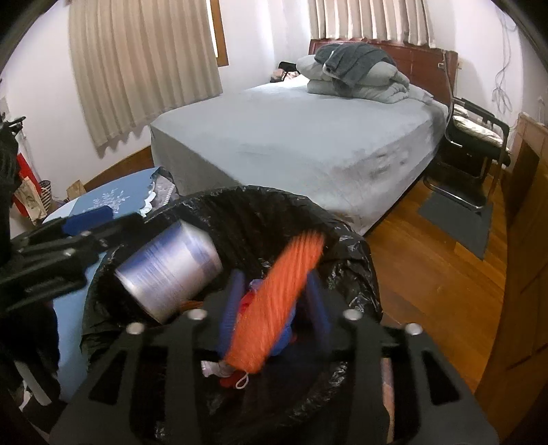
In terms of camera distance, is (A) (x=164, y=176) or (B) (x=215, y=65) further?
(B) (x=215, y=65)

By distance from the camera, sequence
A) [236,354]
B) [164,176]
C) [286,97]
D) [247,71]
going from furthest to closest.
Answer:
[247,71] > [286,97] > [164,176] > [236,354]

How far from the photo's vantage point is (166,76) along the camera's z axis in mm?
1524

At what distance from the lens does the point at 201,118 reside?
99.4 cm

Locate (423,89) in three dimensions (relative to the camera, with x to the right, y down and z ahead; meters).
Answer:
(1.342, -1.221, 1.236)

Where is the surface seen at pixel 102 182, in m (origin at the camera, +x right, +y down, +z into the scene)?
(-1.851, -0.453, 1.653)

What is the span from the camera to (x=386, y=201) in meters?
0.73

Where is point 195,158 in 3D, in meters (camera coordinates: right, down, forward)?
(-0.303, -0.251, 0.724)

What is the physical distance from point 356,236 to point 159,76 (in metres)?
2.34

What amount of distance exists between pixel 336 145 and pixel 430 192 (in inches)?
37.44

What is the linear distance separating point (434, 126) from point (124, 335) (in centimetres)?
155.3

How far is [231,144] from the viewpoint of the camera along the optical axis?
0.61m

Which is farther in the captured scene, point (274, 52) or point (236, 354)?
point (274, 52)

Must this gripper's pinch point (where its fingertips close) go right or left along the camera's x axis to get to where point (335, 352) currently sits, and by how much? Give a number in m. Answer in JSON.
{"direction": "right", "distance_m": 0.020}

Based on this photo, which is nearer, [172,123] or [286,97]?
[172,123]

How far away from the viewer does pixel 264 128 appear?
2.236 ft

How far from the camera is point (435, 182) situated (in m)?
1.09

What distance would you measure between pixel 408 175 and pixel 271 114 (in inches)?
26.91

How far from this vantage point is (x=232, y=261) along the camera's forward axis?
0.33 meters

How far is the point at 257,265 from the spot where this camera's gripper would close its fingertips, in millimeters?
208

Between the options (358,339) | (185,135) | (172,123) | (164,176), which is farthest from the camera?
(172,123)

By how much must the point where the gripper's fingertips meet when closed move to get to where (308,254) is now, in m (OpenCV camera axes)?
(0.019, -0.018, 0.000)

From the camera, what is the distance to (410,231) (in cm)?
84.7

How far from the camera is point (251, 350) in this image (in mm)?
87

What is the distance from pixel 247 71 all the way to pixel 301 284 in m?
2.86

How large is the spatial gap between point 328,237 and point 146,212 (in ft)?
1.16

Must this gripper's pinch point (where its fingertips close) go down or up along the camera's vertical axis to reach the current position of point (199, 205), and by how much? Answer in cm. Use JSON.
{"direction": "up", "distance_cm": 6.6}
